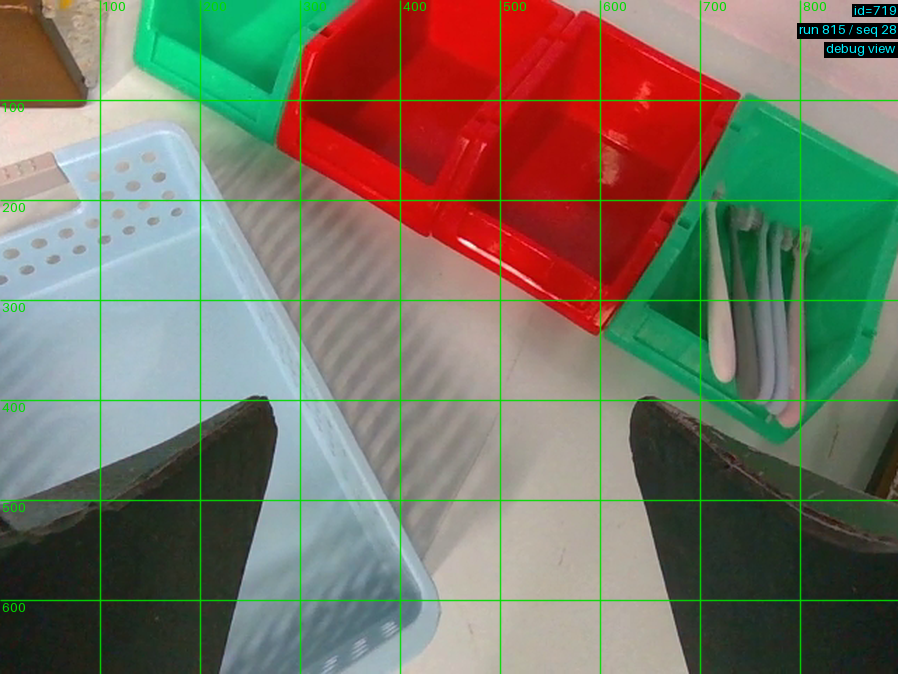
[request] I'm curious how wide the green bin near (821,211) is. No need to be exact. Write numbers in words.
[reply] Twelve centimetres
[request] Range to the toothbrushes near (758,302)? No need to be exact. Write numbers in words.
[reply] Thirty-seven centimetres
